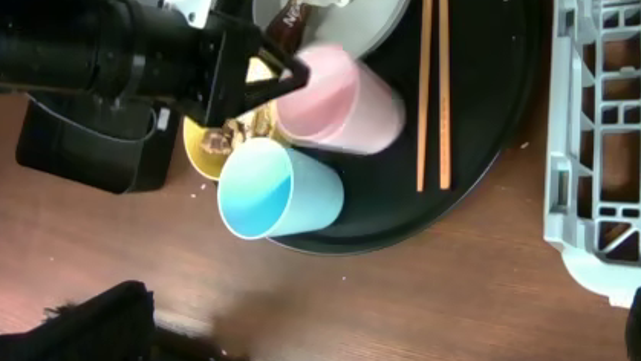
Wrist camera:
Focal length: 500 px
**Question:** How much is the width of the cup at pixel (277, 175)? [metres] A rough figure will do.
**Answer:** 0.10 metres

